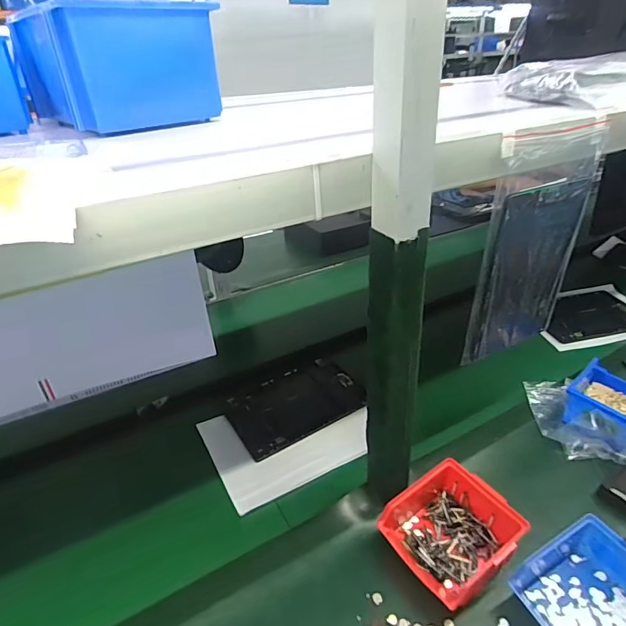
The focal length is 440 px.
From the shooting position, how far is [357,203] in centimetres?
41.3

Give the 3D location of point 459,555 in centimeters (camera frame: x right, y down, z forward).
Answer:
(17.5, 28.8, 53.2)

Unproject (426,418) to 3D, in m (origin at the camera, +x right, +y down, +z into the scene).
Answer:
(0.187, 0.173, 0.728)

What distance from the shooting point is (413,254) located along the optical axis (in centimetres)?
41.6

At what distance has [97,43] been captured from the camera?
0.507 meters

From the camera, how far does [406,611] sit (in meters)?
0.496

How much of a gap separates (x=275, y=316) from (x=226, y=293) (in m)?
0.145

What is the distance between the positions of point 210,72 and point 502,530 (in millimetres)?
709

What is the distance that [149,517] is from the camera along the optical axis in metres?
0.656

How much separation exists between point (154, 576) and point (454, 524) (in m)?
0.393

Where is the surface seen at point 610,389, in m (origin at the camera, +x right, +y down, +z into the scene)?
(0.484, 0.124, 0.714)

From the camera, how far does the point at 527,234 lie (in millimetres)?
544

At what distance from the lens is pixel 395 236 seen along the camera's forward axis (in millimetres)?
402

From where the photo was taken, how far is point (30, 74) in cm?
64.2

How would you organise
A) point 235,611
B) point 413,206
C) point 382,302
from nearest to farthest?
point 413,206 → point 382,302 → point 235,611

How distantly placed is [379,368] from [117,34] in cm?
50.2

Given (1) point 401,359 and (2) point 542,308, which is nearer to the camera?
(1) point 401,359

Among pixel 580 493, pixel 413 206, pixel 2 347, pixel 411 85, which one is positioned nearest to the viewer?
pixel 411 85

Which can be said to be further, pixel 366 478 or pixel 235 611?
pixel 366 478

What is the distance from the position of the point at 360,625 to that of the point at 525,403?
0.424 metres

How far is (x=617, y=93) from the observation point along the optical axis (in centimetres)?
52.7

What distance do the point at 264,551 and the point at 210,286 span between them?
0.686 m
